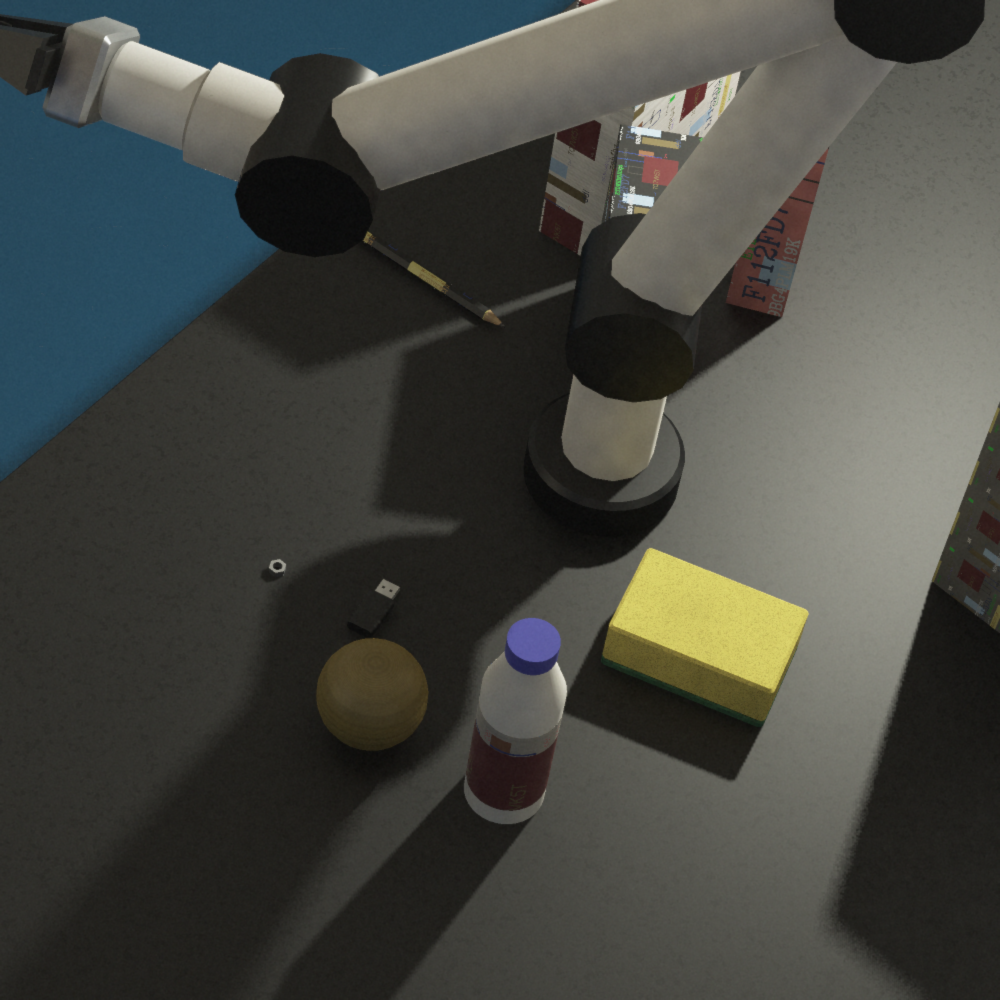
From the camera, how far is the point at 181,370 in m? Tell me briefly.
Answer:
Depth: 1.8 m.
From where the camera stands, is the pencil at 431,278 or the ball at 372,694 closer? Tell me briefly.
Answer:
The ball is closest.
distance camera the point at 323,47
Answer in m. Tell me briefly.
Answer:
Estimated at 3.0 m.
what depth is the sponge at 704,637 at
Answer in m. Tell me briefly.
Answer:
Its depth is about 1.7 m.
Quick one: depth of the bottle at 516,725 in m? Tell me briefly.
Answer:
Depth: 1.5 m.
What distance separates the point at 529,450 from the camera in m? Tell me briefly.
Answer:
About 1.8 m.
Has the point at 614,323 got more than 0.8 m of space between it and the camera?
Answer:
yes
Estimate depth: the point at 267,961. Answer in m. Tell me briefly.
Answer:
It's about 1.6 m away.
